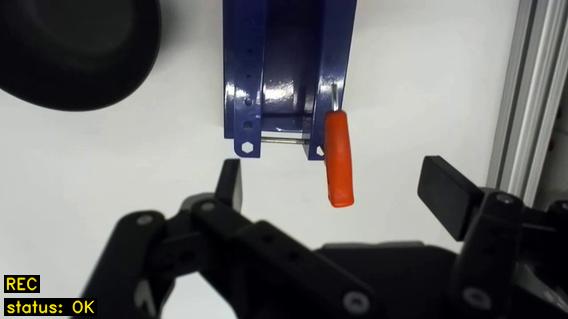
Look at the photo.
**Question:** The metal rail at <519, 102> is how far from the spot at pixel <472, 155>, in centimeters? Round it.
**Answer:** 7 centimeters

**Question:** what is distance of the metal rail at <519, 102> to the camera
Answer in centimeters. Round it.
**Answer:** 33 centimeters

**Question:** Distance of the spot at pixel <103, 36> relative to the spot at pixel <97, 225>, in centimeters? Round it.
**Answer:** 23 centimeters

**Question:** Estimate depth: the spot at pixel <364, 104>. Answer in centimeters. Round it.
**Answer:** 35 centimeters

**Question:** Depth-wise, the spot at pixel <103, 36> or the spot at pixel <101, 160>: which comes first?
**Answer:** The spot at pixel <103, 36>

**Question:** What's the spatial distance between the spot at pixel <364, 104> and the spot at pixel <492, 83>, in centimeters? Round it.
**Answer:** 13 centimeters

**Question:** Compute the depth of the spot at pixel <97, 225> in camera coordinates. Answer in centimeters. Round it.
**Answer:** 41 centimeters

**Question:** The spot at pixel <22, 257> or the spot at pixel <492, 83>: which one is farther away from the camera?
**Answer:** The spot at pixel <22, 257>

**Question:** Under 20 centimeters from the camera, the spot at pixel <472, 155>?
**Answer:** No

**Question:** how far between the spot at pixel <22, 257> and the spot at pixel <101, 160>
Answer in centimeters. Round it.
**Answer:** 20 centimeters

